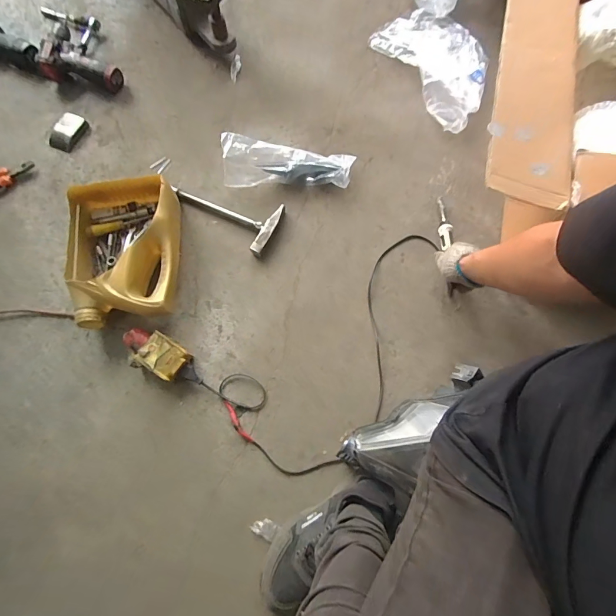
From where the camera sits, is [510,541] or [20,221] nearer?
[510,541]

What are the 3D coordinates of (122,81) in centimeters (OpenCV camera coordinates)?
(-47.4, -57.9, 90.8)

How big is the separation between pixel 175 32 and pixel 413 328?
990 millimetres

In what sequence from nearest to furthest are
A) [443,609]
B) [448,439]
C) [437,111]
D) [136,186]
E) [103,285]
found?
1. [443,609]
2. [448,439]
3. [103,285]
4. [136,186]
5. [437,111]

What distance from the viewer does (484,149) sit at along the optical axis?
2.740 ft

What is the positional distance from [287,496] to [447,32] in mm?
1149

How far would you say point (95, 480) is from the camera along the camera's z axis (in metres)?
0.635

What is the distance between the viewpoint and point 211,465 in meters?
0.644

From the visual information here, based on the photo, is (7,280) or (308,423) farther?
(7,280)

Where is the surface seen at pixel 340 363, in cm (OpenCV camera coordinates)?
(6.2, 10.8, 68.7)

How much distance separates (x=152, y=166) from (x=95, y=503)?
700mm

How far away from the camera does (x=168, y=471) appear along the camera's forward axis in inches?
25.18

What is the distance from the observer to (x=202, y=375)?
26.90 inches

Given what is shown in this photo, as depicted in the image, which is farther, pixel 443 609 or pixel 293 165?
pixel 293 165

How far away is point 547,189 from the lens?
1.772 feet

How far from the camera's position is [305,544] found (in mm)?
544

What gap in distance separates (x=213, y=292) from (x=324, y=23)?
0.809 meters

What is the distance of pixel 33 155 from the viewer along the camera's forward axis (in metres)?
0.848

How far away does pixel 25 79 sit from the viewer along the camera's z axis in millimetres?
920

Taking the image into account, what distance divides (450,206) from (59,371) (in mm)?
881

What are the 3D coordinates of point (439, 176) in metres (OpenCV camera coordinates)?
(0.307, -0.307, 0.828)

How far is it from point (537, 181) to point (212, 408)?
66.7 cm

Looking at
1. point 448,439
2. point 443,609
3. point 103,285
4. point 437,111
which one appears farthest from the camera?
point 437,111
